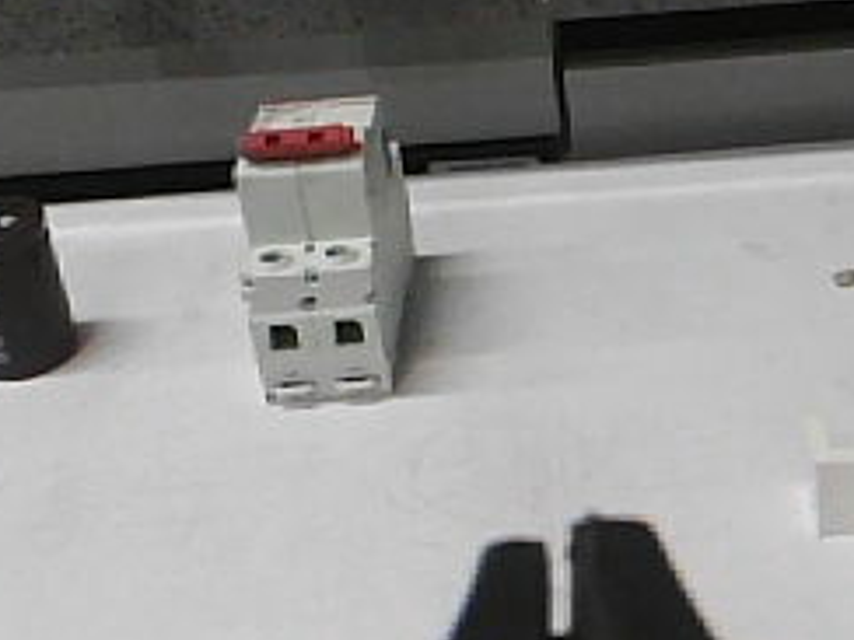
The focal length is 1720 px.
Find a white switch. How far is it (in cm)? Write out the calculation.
Location: (320, 257)
Edges: (316, 99), (336, 399)
Apparent size = sqrt((336 - 316)**2 + (399 - 99)**2) = 301 px
True size ~ 8.3 cm
Depth = focal length * true size / apparent size = 1720 * 8.3 / 301 = 47.4 cm
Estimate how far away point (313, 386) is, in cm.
47.2
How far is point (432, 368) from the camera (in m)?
0.49
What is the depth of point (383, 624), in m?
0.39
